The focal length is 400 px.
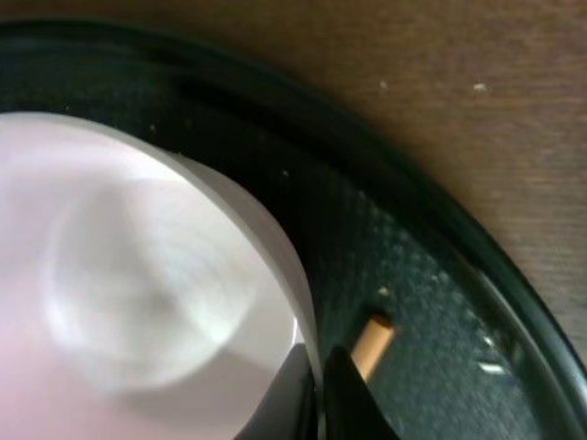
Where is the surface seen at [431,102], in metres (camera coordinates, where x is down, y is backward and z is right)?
(-0.033, -0.107, 0.038)

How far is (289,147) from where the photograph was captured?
11.6 cm

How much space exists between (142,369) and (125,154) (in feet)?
0.243

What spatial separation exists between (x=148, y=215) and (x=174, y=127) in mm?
30

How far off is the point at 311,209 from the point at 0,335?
0.105 metres

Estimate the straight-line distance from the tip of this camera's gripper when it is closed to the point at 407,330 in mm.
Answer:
37

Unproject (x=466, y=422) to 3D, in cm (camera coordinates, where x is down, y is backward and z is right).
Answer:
(6.2, -11.8, 5.3)

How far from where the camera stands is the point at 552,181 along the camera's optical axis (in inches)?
3.99

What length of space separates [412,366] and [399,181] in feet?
0.185

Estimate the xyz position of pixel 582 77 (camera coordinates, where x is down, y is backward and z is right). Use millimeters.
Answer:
(-36, -95, 72)

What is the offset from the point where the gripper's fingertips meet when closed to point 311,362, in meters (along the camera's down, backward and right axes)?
(-0.004, 0.011, -0.001)

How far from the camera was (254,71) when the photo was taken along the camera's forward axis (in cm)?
11.3

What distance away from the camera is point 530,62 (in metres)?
0.098

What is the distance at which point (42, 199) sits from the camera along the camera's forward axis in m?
0.125

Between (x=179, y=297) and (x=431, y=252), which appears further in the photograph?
(x=179, y=297)

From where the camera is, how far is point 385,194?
11.0 cm

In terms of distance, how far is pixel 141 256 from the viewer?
0.138m

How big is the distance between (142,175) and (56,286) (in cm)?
5.2

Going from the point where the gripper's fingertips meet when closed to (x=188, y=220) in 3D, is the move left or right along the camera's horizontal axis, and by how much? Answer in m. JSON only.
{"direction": "left", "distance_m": 0.038}

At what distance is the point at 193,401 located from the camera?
134mm

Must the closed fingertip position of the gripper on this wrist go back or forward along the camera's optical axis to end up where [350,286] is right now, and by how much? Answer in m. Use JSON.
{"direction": "forward", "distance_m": 0.025}

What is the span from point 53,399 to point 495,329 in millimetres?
138

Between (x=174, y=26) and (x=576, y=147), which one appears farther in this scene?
(x=174, y=26)

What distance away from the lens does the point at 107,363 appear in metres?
0.141

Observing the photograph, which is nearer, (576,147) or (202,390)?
(576,147)
